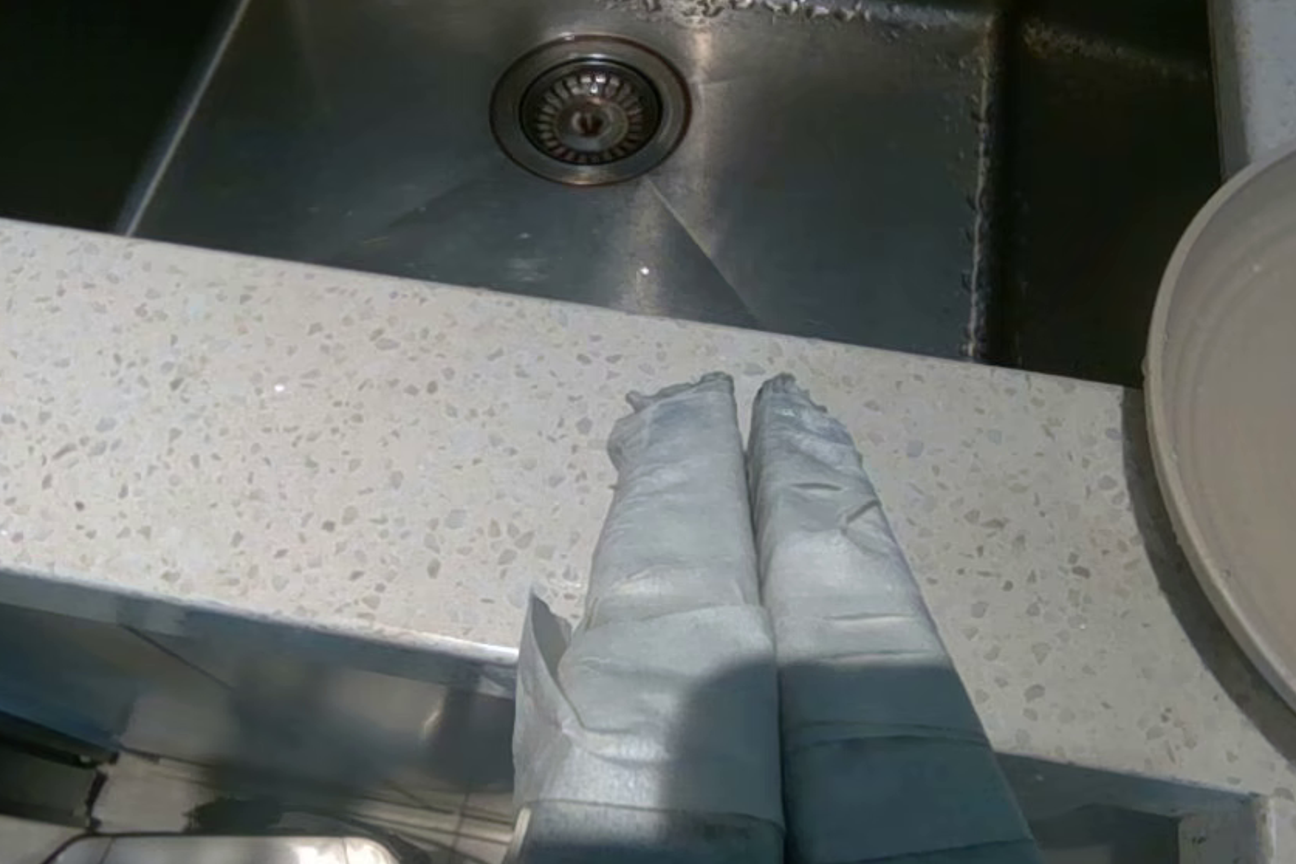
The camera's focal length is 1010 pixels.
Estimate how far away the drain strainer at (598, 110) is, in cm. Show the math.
Physical size ≈ 11.7 cm
Edge pixels: (491, 110), (686, 110)
Apparent size = 686 − 491 = 195 px
Distance from the camera = focal length × physical size / apparent size = 1010 × 11.7 / 195 = 60.6 cm
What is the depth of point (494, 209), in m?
0.57
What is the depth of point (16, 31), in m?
0.47
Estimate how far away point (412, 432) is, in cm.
25.7
